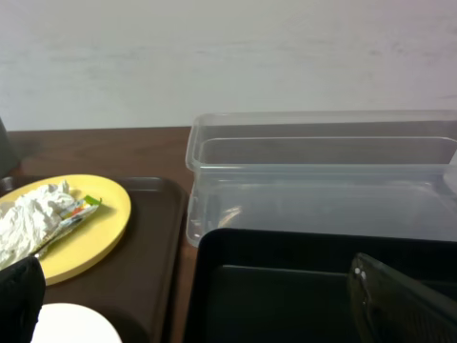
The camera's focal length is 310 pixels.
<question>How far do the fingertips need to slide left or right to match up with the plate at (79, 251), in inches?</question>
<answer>4.7 in left</answer>
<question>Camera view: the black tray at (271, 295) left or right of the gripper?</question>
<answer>Right</answer>
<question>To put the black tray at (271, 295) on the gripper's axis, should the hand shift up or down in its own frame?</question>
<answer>Down</answer>
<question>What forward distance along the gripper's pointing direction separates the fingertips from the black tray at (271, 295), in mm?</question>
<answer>133 mm</answer>
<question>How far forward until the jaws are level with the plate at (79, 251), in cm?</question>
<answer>19.1 cm</answer>
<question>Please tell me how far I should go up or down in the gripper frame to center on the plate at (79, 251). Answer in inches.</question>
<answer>5.7 in down</answer>
